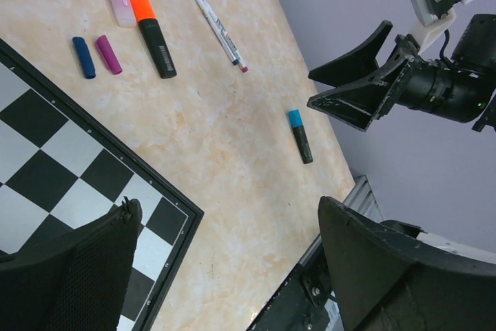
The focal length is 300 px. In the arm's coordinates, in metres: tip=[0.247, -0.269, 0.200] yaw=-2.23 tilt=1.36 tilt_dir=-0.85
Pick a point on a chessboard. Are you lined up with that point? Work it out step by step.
Chessboard: at (36, 170)
Spot straight below the gripper: (94, 245)
Offset right in the picture ≈ -0.066 m
Offset up in the picture ≈ 0.043 m
Picture right, in the arm's axes = (cos(yaw), sin(yaw)) = (cos(-2.23), sin(-2.23)) = (-0.612, -0.790)
Picture up, in the arm's axes = (-sin(yaw), cos(yaw)) = (0.790, -0.612)
Move = offset right × picture right + offset up × picture up = -0.066 × (-0.612, -0.790) + 0.043 × (0.790, -0.612) = (0.074, 0.026) m
New position = tip + move = (0.247, -0.269) + (0.074, 0.026) = (0.321, -0.243) m
Length of the move = √(0.074² + 0.026²) = 0.078 m
Lined up (within 0.02 m)? 0.078 ≥ 0.02, so no
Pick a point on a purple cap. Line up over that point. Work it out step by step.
Purple cap: at (103, 46)
Spot straight below the gripper: (94, 245)
Offset right in the picture ≈ -0.037 m (measured parallel to the ground, though from here the point appears right of the landing spot)
Offset up in the picture ≈ 0.204 m
Picture right, in the arm's axes = (cos(yaw), sin(yaw)) = (cos(-2.23), sin(-2.23)) = (-0.612, -0.790)
Picture up, in the arm's axes = (-sin(yaw), cos(yaw)) = (0.790, -0.612)
Move = offset right × picture right + offset up × picture up = -0.037 × (-0.612, -0.790) + 0.204 × (0.790, -0.612) = (0.184, -0.096) m
New position = tip + move = (0.247, -0.269) + (0.184, -0.096) = (0.431, -0.365) m
Length of the move = √(0.184² + (-0.096)²) = 0.208 m
Lined up already (within 0.02 m)? 0.208 ≥ 0.02, so no
